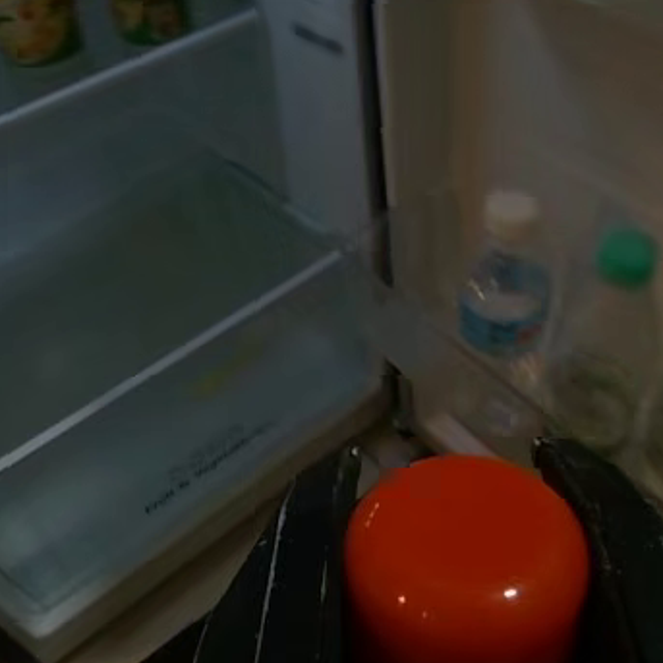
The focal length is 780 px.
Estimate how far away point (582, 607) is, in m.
0.075
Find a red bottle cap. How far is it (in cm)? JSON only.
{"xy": [466, 555], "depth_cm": 7.4}
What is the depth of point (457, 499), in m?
0.081
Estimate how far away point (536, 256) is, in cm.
43.2
